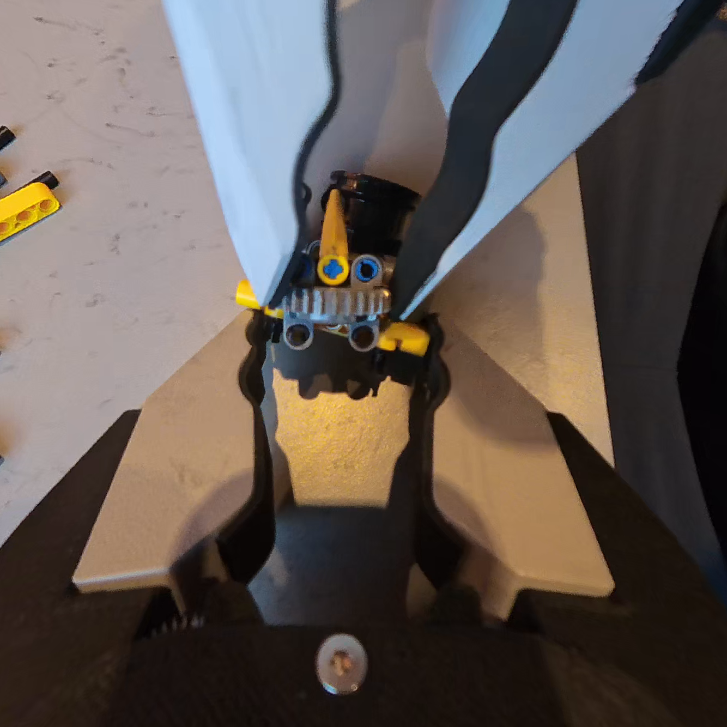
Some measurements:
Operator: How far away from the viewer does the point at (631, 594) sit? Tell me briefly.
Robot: Roughly 0.062 m.
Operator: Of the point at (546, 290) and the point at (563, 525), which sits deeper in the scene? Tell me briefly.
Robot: It would be the point at (546, 290).
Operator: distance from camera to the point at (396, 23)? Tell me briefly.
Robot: Around 0.186 m.
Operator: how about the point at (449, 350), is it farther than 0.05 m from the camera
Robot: yep
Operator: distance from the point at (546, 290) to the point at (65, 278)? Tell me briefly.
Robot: Around 0.173 m.
